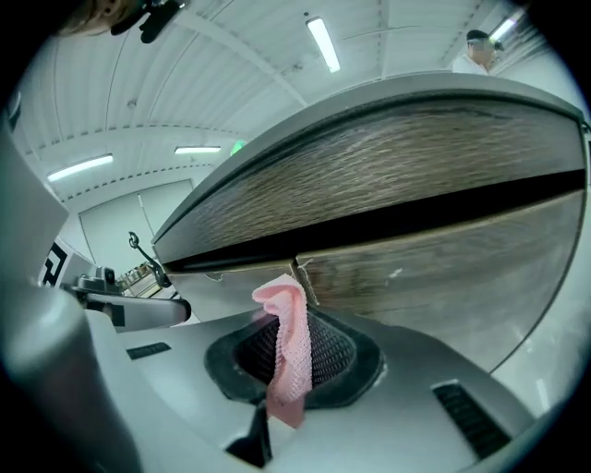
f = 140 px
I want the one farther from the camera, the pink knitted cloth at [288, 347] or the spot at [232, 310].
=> spot at [232, 310]
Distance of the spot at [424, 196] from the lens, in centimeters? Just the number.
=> 5.9
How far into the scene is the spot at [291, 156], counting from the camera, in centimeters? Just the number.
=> 7.7
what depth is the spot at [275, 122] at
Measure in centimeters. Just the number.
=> 302.8
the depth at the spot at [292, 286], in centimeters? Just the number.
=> 9.9
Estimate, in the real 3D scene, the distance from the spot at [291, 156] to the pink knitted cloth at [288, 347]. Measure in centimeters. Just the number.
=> 12.2
